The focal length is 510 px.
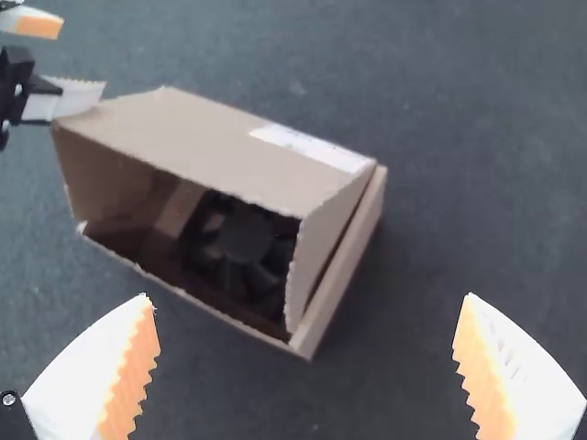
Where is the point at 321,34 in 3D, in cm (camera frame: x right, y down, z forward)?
(2.1, -19.5, 46.6)

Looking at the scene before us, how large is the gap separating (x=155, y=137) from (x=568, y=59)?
0.42 meters

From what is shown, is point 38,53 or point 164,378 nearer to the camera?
point 164,378

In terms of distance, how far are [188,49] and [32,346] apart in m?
0.33

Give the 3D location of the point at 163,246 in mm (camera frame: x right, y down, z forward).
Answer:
(-112, 12, 404)

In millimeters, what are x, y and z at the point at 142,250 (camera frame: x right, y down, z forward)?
(-132, 16, 405)

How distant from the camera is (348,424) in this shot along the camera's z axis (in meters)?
0.35

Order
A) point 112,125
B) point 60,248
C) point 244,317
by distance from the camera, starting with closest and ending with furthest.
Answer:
point 112,125, point 244,317, point 60,248

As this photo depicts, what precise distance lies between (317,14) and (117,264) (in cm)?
31.3

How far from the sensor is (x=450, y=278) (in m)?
0.38

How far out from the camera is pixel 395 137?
16.54 inches

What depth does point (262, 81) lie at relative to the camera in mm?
453

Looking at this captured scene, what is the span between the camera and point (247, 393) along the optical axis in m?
0.36

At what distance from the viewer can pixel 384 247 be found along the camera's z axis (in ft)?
1.28

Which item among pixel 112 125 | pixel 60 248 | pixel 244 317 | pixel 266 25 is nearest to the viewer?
pixel 112 125

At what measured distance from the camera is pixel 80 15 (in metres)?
0.53

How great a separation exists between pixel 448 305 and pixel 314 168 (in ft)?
0.54

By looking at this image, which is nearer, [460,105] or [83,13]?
[460,105]

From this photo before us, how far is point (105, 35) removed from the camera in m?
0.51

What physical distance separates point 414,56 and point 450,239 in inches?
7.27

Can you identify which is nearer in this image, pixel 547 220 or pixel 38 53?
pixel 547 220

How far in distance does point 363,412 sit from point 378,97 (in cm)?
26.9

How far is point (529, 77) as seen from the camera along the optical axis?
429 millimetres
